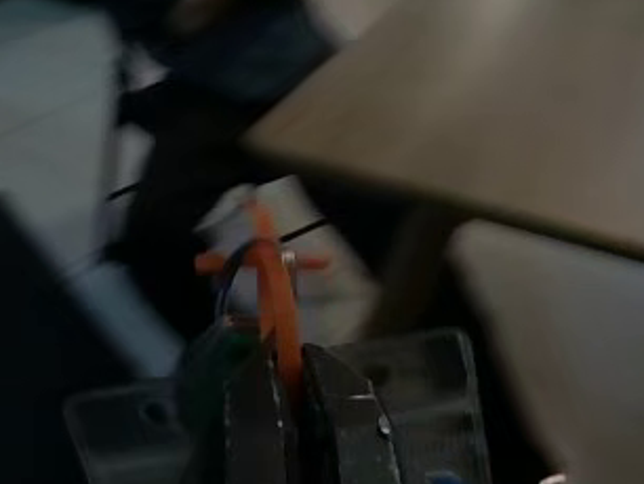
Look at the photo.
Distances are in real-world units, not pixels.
Distance (the spot at (468, 7), the spot at (472, 175)) - 368 mm.
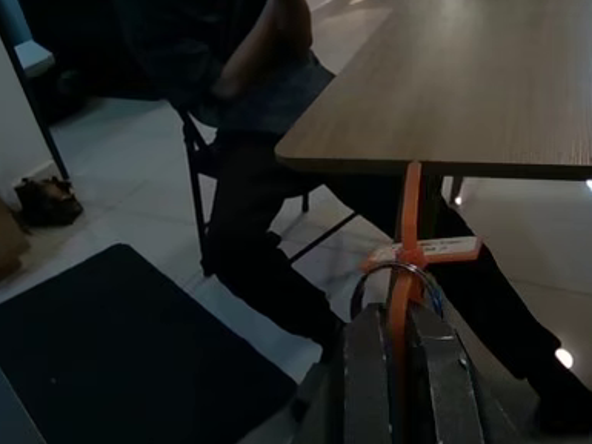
Distance (the spot at (417, 31), the spot at (289, 163)) - 421 mm.
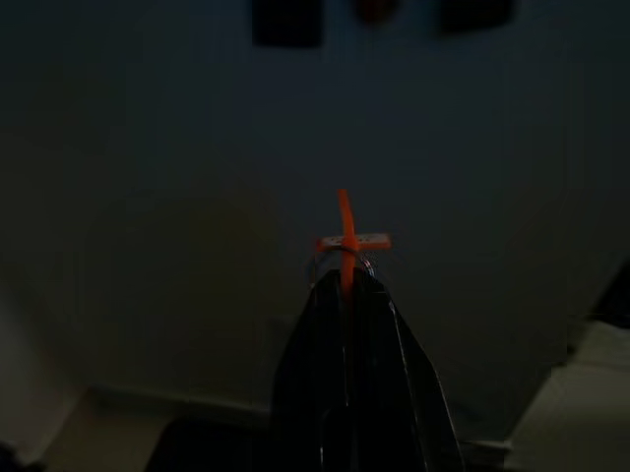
Distance (the spot at (506, 21), the spot at (59, 414)) - 1058 mm.
